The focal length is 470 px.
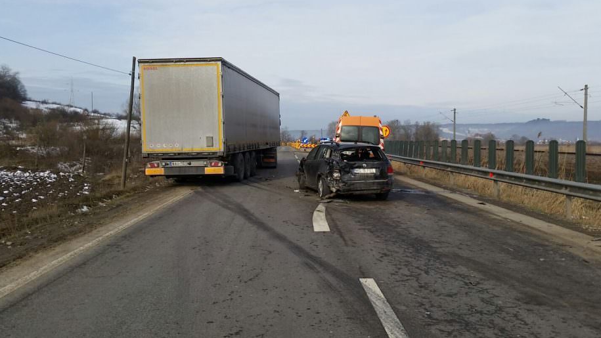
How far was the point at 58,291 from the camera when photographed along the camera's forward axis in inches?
204

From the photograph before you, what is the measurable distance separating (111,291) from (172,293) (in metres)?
0.71

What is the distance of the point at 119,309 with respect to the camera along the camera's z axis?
15.1ft

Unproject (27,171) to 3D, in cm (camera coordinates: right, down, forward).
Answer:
(-1742, 16, 2988)

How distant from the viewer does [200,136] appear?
1532cm

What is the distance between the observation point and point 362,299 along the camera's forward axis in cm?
479

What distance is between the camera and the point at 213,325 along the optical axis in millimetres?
4197

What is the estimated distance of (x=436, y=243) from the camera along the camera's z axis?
7.40 metres

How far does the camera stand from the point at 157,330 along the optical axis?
161 inches

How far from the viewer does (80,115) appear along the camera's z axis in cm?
7835

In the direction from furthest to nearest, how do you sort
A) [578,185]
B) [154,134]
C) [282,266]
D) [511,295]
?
1. [154,134]
2. [578,185]
3. [282,266]
4. [511,295]

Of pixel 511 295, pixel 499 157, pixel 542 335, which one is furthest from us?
pixel 499 157

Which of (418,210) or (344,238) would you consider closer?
(344,238)

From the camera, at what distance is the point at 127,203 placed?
1273cm

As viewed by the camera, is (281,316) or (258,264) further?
(258,264)

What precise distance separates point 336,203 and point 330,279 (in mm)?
6452

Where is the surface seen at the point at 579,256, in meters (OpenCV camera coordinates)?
(3.91, 1.22, 6.60)

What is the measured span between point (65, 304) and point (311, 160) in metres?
9.50

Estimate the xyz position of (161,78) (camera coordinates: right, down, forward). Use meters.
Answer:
(-4.44, -2.90, 14.97)

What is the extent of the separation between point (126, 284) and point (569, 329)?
4.52 meters

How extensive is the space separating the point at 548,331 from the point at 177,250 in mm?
4945

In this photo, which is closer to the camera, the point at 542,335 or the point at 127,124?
the point at 542,335

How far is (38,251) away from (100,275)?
83.7 inches
